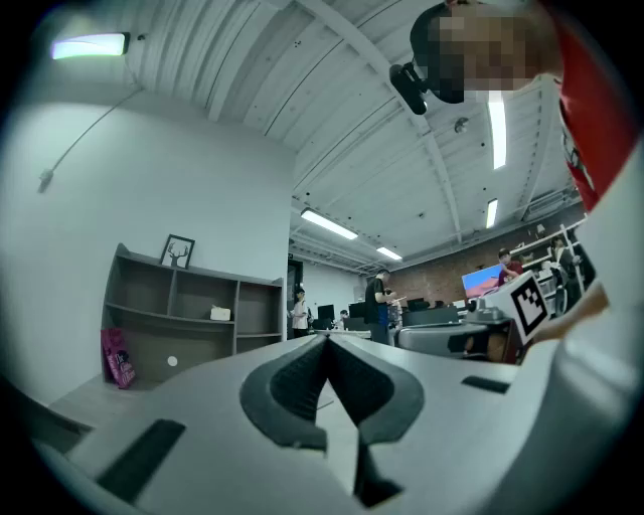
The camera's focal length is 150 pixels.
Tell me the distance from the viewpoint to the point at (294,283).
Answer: 382.3 cm
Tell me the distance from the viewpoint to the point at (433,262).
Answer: 388.0 cm
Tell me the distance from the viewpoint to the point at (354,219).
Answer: 294.2 cm
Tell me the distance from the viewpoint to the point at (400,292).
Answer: 429.8 cm
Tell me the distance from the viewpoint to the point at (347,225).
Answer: 313.1 cm
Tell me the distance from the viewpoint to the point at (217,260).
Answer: 79.6 cm
